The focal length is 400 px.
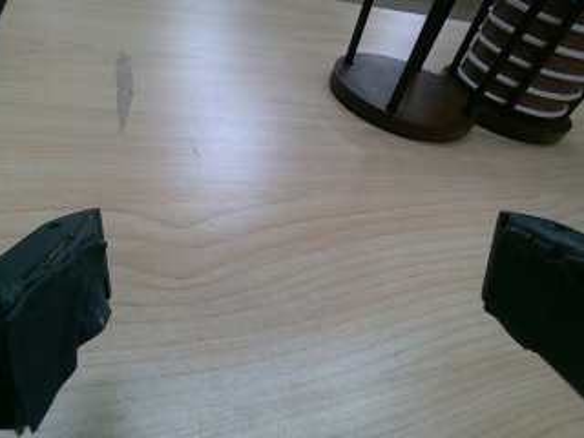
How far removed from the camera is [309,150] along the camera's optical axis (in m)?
0.225

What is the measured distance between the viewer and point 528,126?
0.302 m

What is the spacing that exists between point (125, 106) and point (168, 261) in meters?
0.110

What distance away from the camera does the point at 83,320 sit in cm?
7.8

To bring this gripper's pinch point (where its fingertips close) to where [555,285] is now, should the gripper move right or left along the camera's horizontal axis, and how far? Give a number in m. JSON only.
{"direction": "right", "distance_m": 0.049}

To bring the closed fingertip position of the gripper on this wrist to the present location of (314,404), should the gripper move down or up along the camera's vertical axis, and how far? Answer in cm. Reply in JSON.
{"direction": "down", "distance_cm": 5.0}

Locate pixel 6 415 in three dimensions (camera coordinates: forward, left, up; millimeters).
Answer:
(58, 45, -31)

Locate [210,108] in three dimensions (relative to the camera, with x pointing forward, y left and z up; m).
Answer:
(0.230, 0.048, 0.065)

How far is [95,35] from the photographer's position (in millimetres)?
260

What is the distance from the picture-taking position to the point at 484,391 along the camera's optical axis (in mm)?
144

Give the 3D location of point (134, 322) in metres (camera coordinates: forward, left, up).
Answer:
(0.125, 0.052, -0.034)

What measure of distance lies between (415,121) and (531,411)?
0.173 m

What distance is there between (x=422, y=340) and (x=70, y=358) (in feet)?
0.401

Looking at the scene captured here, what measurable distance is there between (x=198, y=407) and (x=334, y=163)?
0.149 metres

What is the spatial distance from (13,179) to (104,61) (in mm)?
120

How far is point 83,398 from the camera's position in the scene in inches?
4.12

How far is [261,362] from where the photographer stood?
128 mm

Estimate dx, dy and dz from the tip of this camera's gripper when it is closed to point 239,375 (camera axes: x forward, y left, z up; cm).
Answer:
(0.9, 1.5, -4.1)

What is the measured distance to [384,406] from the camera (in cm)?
12.9

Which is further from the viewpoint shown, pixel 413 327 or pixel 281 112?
pixel 281 112

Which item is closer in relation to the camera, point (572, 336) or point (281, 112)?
point (572, 336)

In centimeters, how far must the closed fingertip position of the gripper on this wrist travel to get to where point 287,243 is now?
5.5

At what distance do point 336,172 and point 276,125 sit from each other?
1.93 inches

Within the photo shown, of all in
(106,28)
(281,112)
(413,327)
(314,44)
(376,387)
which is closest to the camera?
(376,387)

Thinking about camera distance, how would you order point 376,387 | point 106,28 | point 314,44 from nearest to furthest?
1. point 376,387
2. point 106,28
3. point 314,44

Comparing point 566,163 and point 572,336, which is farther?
point 566,163

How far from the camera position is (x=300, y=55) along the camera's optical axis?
324 millimetres
